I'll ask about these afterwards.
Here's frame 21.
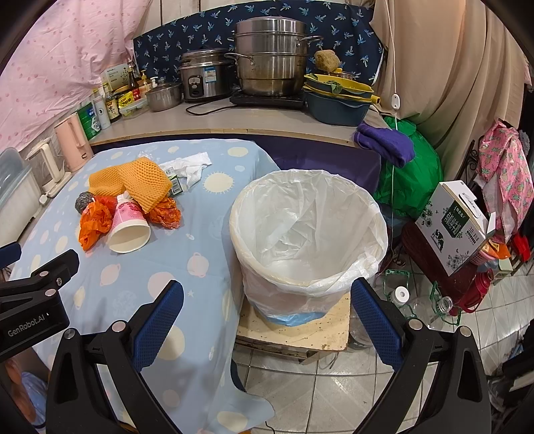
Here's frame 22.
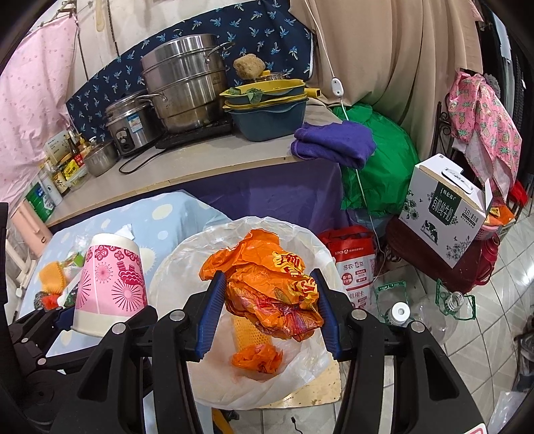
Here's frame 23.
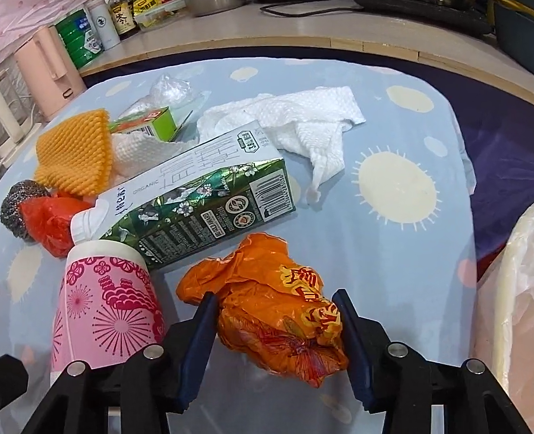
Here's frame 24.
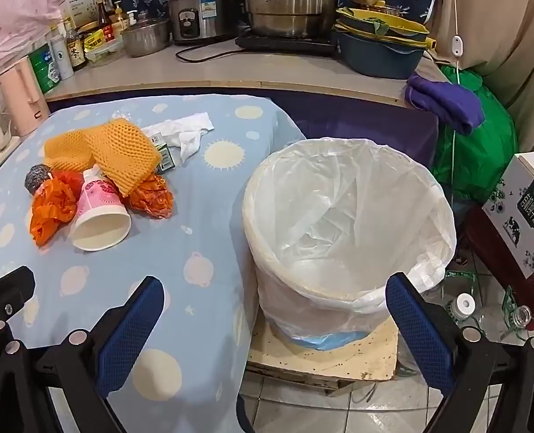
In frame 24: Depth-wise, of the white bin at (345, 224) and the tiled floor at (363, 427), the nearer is the white bin.
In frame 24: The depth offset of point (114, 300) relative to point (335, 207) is -19.3 cm.
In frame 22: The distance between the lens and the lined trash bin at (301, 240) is 27.0 cm.
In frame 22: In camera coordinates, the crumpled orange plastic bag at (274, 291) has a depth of 10.0 cm.
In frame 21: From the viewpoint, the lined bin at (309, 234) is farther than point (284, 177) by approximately 9.5 cm.
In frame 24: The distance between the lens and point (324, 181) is 41.9 cm.
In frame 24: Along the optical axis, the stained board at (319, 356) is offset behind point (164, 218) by 9.2 cm.
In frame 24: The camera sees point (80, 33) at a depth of 75.0 cm.
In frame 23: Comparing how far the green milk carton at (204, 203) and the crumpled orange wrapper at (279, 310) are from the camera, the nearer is the crumpled orange wrapper.
